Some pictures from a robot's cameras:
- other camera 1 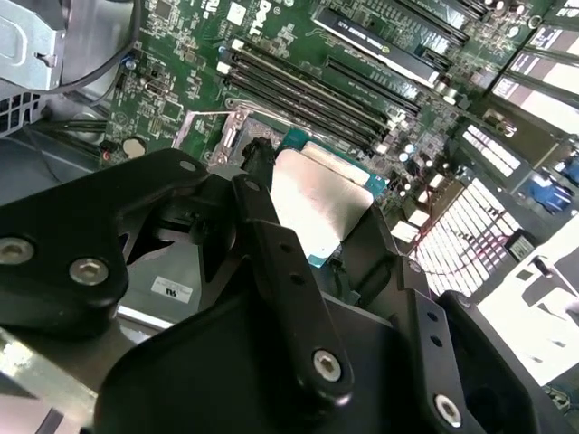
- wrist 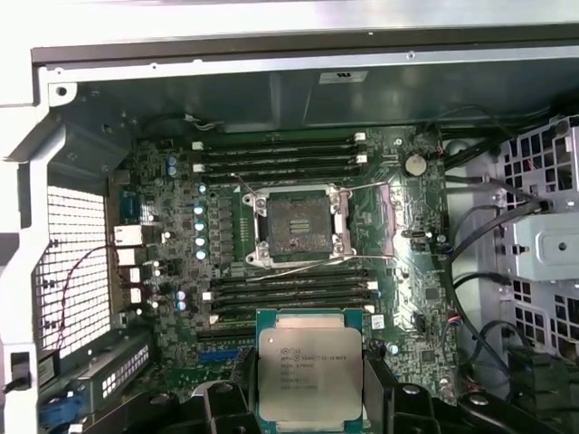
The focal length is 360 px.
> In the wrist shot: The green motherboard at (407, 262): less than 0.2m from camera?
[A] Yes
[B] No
[B]
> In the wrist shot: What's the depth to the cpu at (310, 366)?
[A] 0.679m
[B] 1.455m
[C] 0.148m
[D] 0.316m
[C]
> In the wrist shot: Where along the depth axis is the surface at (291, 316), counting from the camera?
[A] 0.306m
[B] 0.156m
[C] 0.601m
[B]
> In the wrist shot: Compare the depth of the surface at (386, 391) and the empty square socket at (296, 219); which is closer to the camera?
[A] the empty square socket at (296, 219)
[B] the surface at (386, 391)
[B]
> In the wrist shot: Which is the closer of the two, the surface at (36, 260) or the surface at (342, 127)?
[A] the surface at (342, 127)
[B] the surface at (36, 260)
[B]
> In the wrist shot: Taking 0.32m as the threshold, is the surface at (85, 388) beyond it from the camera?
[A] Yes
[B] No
[B]
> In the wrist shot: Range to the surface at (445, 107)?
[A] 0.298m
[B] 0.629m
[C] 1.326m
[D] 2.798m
[A]
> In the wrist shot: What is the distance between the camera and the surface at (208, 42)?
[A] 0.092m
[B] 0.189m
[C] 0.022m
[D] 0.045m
[B]
